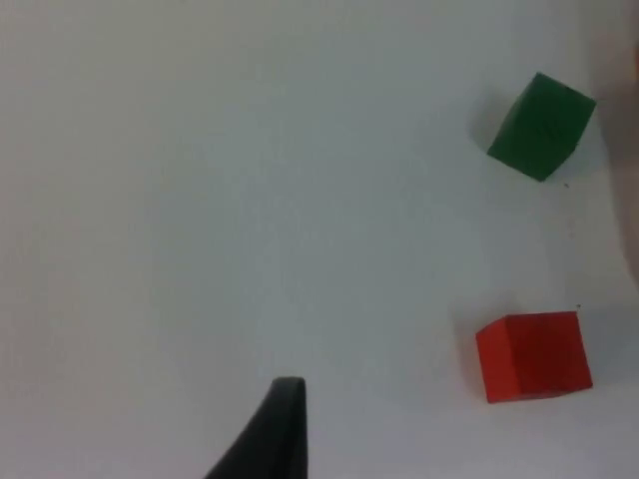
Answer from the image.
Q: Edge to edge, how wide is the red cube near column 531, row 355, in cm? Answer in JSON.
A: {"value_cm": 6.8}
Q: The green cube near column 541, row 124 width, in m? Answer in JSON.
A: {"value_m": 0.055}
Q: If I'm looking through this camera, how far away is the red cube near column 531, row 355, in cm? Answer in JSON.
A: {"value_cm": 38.1}
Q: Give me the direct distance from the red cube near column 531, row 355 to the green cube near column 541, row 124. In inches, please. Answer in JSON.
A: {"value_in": 6.7}
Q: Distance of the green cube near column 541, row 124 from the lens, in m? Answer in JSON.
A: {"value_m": 0.443}
